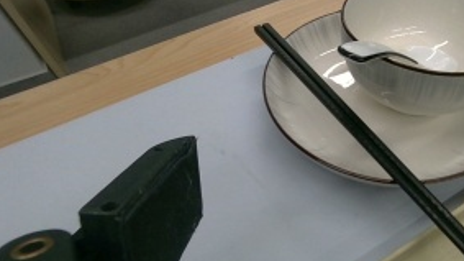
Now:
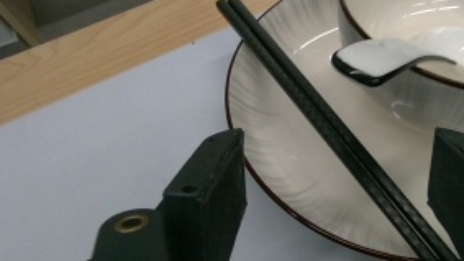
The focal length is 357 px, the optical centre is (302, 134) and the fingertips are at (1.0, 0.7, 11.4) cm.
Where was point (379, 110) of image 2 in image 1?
[373, 98]
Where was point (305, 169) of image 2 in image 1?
[319, 139]
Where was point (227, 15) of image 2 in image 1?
[262, 36]
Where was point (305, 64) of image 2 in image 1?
[318, 69]
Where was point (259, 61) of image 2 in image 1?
[286, 66]
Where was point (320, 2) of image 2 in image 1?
[327, 29]
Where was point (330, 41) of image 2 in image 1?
[334, 56]
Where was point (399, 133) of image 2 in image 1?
[387, 115]
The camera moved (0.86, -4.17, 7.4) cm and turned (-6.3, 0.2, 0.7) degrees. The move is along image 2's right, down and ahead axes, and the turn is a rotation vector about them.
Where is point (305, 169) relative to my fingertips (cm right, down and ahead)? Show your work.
In image 1: (319, 139)
Lens distortion: small
Corrected for the turn = (319, 139) rotated by (6.3, -0.2, -0.7) degrees = (318, 99)
Disparity in y = 99 - 169 = -70 px
Pixels from centre = 99 - 134 = -35 px
Depth = (focal length * move down - pixels from centre * move ahead) / disparity = (357 * (-4.17) - (-35) * 7.4) / (-70) = (-1488.69 - (-259)) / (-70) = -1229.69 / (-70) = 17.6 cm
Right of the camera = (x - centre x) * depth / focal length = (305 - 302) * 17.6 / 357 = 0.1 cm
Down from the camera = (y - centre y) * depth / focal length = (169 - 134) * 17.6 / 357 = 1.7 cm
From the fingertips = (right, down, depth) - fingertips = (0.1, 1.7, 17.6) - (1.0, 0.7, 11.4) = (-0.9, 1.0, 6.2) cm
Is that point where the fingertips would close? no
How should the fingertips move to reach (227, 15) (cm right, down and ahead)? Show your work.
In image 1: (262, 36)
Lens distortion: small
Corrected for the turn = (262, 36) rotated by (6.3, -0.2, -0.7) degrees = (258, -7)
Disparity in x = 258 - 227 = 31 px
Pixels from centre = 258 - 302 = -44 px
Depth = (focal length * move right - pixels from centre * move ahead) / disparity = (357 * 0.86 - (-44) * 7.4) / 31 = (307.02 - (-325.6)) / 31 = 632.62 / 31 = 20.4 cm
Right of the camera = (x - centre x) * depth / focal length = (227 - 302) * 20.4 / 357 = -4.3 cm
Down from the camera = (y - centre y) * depth / focal length = (15 - 134) * 20.4 / 357 = -6.8 cm
From the fingertips = (right, down, depth) - fingertips = (-4.3, -6.8, 20.4) - (1.0, 0.7, 11.4) = (-5.3, -7.5, 9.0) cm
Is that point where the fingertips would close? no
